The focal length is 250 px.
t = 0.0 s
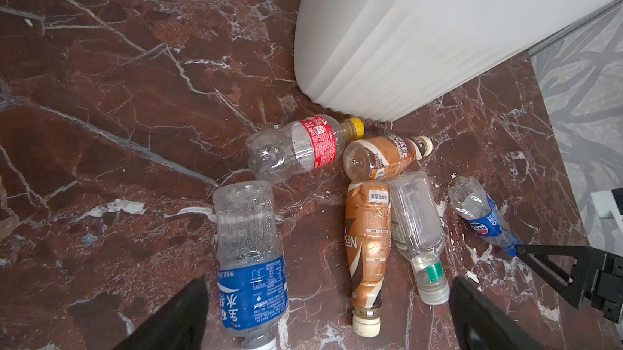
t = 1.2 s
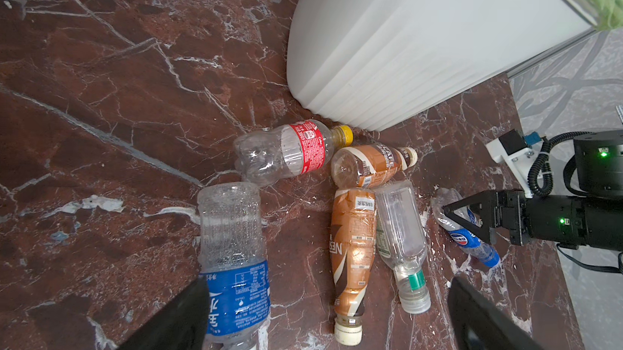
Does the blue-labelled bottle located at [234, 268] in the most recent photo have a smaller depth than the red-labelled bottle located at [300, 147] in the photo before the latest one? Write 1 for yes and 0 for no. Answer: 1
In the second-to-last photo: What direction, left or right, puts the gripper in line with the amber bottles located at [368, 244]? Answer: right
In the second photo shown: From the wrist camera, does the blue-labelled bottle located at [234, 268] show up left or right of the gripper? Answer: left
